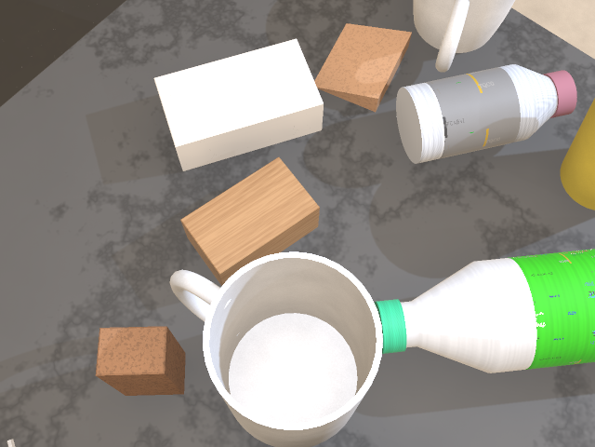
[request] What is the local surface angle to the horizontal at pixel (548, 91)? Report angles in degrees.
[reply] 35
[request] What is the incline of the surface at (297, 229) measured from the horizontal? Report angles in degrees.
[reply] 90
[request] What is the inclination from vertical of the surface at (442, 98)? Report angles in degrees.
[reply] 89
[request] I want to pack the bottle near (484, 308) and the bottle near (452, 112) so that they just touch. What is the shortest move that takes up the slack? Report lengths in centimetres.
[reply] 7.8
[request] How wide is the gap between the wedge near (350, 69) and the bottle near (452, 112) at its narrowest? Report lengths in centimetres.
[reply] 1.2
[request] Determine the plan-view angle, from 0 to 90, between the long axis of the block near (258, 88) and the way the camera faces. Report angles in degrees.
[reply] 70
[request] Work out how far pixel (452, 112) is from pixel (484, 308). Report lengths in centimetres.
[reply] 13.1
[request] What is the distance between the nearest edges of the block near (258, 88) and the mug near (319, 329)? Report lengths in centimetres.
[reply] 9.7
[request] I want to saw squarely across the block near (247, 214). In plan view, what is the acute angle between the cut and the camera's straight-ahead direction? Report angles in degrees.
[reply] 36
